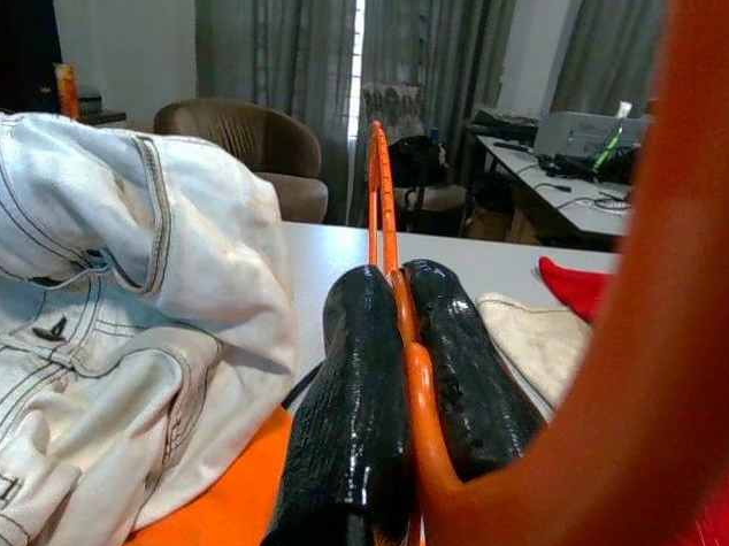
Depth reading at point x=121, y=475?
[A] 8.0 inches [B] 17.2 inches
[A]
From this vantage point, how far off is point x=191, y=346?
[A] 23.4 inches [B] 9.5 inches [C] 14.9 inches
[B]
Depth reading at point x=692, y=454?
[A] 2.4 inches [B] 0.5 inches [C] 1.1 inches [D] 0.2 inches
[A]
is point x=212, y=286 behind point x=696, y=435 depth-wise
[A] Yes [B] No
[A]
I'm wondering how far point x=191, y=346 is from point x=121, y=475.
[A] 1.4 inches [B] 4.7 inches [C] 2.5 inches [D] 8.8 inches
[C]
How far is point x=696, y=435 to point x=181, y=413?
[A] 8.7 inches [B] 14.7 inches
[A]
Distance between point x=692, y=454 and point x=598, y=376 please
[A] 1.0 inches [B] 0.6 inches [C] 1.7 inches
[B]
From the camera's point of view, is point x=181, y=413 or point x=598, y=376 farther away?
[A] point x=598, y=376 [B] point x=181, y=413
[B]
